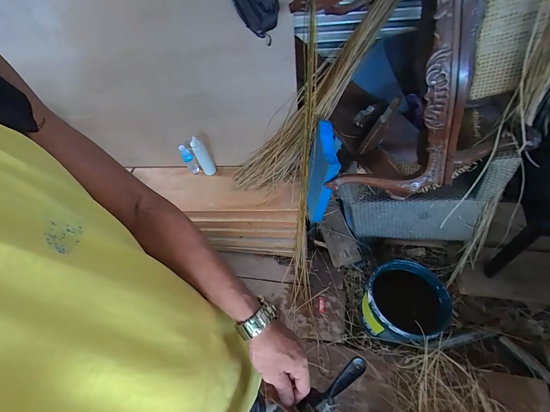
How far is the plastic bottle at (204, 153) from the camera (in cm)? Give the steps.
Opposite edges: (192, 136), (212, 175)
Actual size ≈ 24.5 cm
Apparent size = √((212 − 192)² + (175 − 136)²) = 44 px
Focal length ≈ 250 px
Depth = focal length × actual size / apparent size = 250 × 24.5 / 44 = 139.2 cm
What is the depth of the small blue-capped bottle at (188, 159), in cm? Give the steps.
Opposite edges: (180, 145), (197, 173)
Actual size ≈ 19.4 cm
Apparent size = √((197 − 180)² + (173 − 145)²) = 33 px
Depth = focal length × actual size / apparent size = 250 × 19.4 / 33 = 147.0 cm
